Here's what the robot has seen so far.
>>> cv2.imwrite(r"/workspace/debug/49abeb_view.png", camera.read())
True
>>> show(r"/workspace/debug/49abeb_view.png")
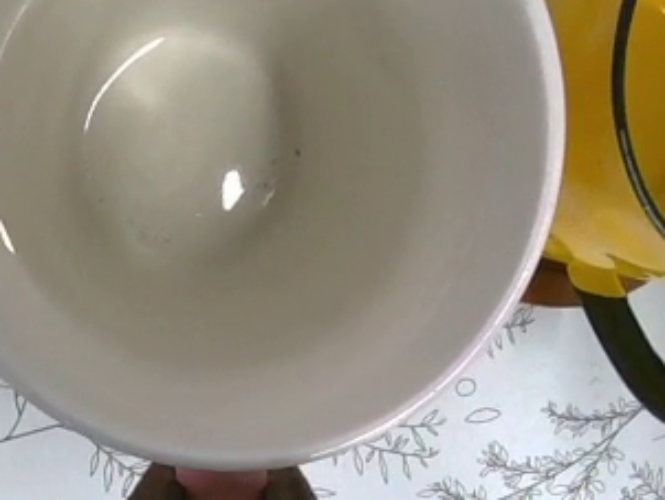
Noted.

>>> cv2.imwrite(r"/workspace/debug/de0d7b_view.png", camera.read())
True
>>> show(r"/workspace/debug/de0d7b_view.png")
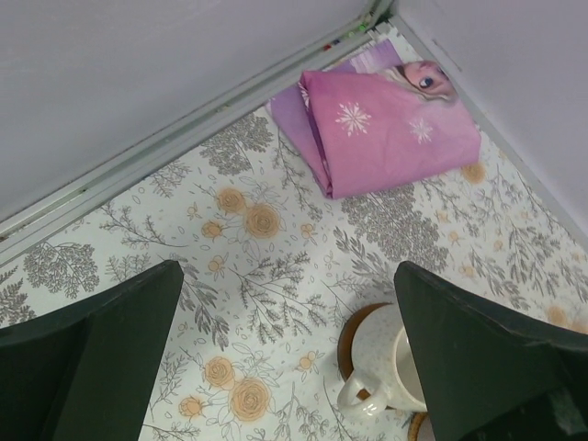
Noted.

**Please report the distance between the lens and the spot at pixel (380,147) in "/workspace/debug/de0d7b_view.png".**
About 40.7 centimetres

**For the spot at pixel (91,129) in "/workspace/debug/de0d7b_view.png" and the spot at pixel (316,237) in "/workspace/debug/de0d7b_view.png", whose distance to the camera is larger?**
The spot at pixel (316,237) in "/workspace/debug/de0d7b_view.png"

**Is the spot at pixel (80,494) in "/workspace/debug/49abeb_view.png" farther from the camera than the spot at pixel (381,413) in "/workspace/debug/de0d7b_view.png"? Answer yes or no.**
No

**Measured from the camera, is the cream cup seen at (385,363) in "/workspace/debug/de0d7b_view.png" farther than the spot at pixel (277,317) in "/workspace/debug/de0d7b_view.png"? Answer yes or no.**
No

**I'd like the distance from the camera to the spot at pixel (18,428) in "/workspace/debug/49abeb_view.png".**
About 22.4 centimetres

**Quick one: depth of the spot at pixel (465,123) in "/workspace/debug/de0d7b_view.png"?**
About 45.2 centimetres

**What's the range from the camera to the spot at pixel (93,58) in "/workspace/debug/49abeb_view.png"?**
About 13.0 centimetres

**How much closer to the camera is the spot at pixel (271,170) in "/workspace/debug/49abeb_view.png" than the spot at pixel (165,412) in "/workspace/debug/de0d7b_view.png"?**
17.6 centimetres

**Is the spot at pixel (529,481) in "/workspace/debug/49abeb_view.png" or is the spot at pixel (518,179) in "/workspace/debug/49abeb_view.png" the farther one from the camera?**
The spot at pixel (529,481) in "/workspace/debug/49abeb_view.png"

